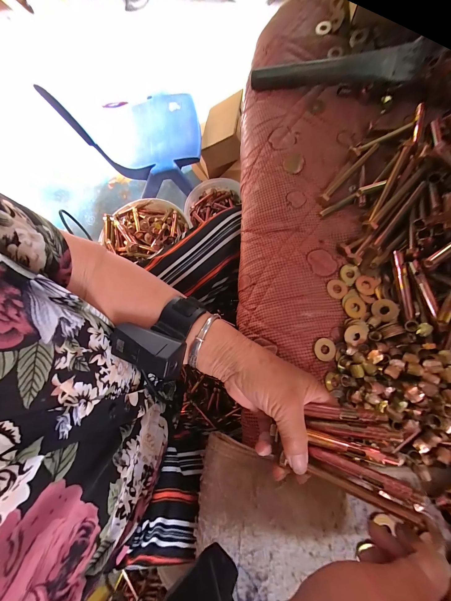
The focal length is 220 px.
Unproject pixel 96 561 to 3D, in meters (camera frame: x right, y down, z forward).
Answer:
(-0.101, 0.204, 0.175)

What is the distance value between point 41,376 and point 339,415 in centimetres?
24.0

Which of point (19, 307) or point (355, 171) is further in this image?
point (355, 171)

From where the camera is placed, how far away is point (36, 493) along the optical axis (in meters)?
0.14

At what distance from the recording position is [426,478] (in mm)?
209

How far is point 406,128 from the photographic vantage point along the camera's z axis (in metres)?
0.30

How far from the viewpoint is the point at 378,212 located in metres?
0.27

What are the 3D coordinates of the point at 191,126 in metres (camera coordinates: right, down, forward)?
(-0.096, -0.487, 0.630)

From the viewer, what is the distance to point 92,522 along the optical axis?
0.555 ft

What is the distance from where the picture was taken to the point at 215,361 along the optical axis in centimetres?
22.0

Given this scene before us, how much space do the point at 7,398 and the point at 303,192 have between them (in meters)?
0.36

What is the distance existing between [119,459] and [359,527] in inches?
9.17

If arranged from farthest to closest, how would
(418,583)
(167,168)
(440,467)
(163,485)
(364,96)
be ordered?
(167,168)
(364,96)
(163,485)
(440,467)
(418,583)

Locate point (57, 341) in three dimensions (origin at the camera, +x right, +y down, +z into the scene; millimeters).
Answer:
(-128, 31, 171)

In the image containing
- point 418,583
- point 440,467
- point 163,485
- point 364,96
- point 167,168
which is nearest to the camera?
point 418,583

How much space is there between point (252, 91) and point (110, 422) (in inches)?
19.59

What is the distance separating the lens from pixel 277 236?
0.959 feet

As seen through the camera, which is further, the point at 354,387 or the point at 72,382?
the point at 354,387

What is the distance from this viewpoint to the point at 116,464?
20.5cm

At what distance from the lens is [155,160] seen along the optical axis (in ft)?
1.99

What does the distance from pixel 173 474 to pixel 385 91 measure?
24.20 inches

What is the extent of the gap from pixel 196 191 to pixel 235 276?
44.4 cm

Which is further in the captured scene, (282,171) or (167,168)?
(167,168)
